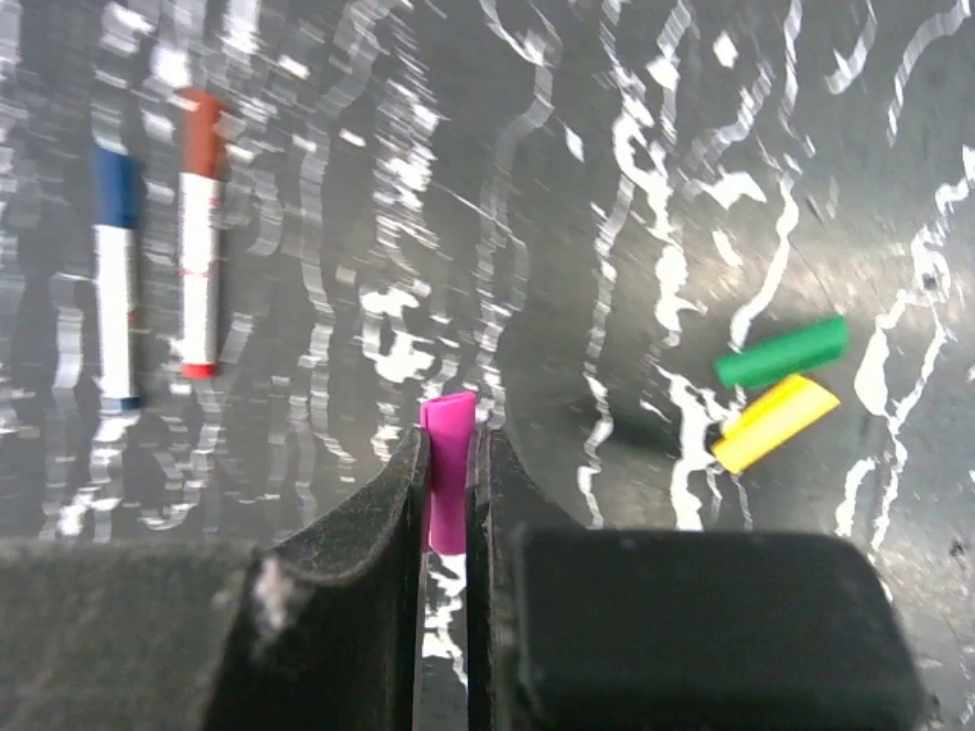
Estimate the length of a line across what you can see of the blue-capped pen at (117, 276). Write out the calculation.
Actual size ~ 14.2 cm
Opposite edges: (115, 151), (120, 411)
Size in the image = sqrt((120 - 115)**2 + (411 - 151)**2) = 260 px
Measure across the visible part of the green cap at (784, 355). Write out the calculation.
Actual size ~ 1.3 cm
Opposite edges: (778, 338), (791, 374)
Size in the image = sqrt((791 - 778)**2 + (374 - 338)**2) = 38 px
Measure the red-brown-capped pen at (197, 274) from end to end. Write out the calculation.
Actual size ~ 13.9 cm
Opposite edges: (193, 377), (205, 94)
Size in the image = sqrt((205 - 193)**2 + (377 - 94)**2) = 283 px
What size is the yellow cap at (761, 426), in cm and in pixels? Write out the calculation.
Actual size ~ 4.1 cm
Opposite edges: (716, 458), (819, 387)
Size in the image = sqrt((819 - 716)**2 + (458 - 387)**2) = 125 px
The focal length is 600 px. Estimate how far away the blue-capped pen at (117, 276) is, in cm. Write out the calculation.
Depth = focal length * actual size / size in the image = 600 * 14.2 / 260 = 32.8 cm
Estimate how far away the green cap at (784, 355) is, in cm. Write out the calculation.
Depth = focal length * actual size / size in the image = 600 * 1.3 / 38 = 20.5 cm
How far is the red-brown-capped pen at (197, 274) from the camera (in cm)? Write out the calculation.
Depth = focal length * actual size / size in the image = 600 * 13.9 / 283 = 29.5 cm
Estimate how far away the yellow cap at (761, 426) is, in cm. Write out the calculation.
Depth = focal length * actual size / size in the image = 600 * 4.1 / 125 = 19.7 cm
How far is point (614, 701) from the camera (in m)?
0.029
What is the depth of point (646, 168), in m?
0.221
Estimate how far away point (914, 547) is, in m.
0.196
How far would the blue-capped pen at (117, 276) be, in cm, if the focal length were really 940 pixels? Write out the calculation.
Depth = focal length * actual size / size in the image = 940 * 14.2 / 260 = 51.3 cm
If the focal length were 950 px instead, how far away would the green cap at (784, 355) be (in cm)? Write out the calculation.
Depth = focal length * actual size / size in the image = 950 * 1.3 / 38 = 32.5 cm
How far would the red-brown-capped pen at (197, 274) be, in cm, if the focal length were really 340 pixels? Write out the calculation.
Depth = focal length * actual size / size in the image = 340 * 13.9 / 283 = 16.7 cm
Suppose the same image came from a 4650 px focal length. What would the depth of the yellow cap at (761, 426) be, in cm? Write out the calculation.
Depth = focal length * actual size / size in the image = 4650 * 4.1 / 125 = 152.5 cm
